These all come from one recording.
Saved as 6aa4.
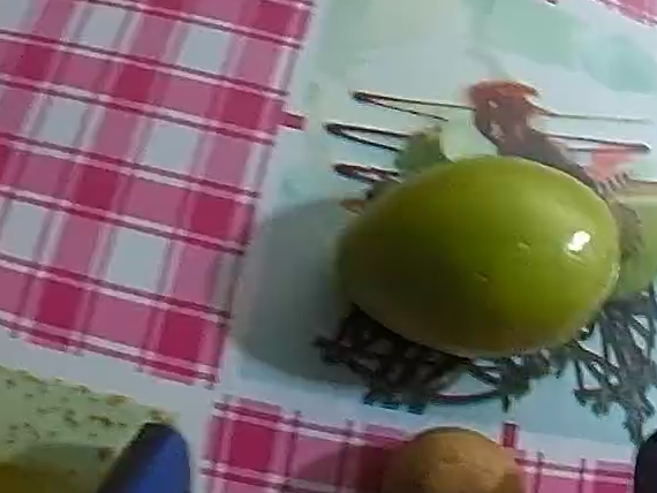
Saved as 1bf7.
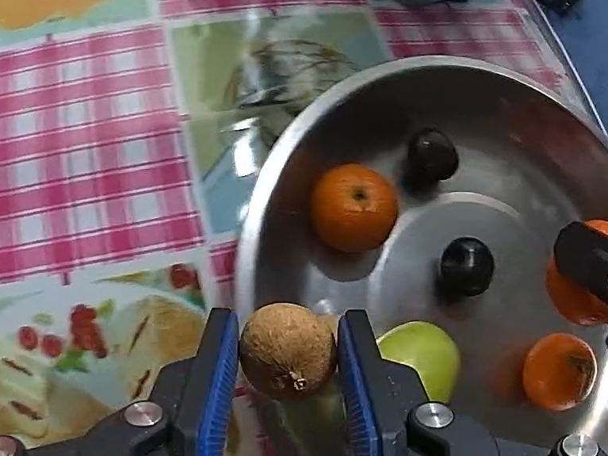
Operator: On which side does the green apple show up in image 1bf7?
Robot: right
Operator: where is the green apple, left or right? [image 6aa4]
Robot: right
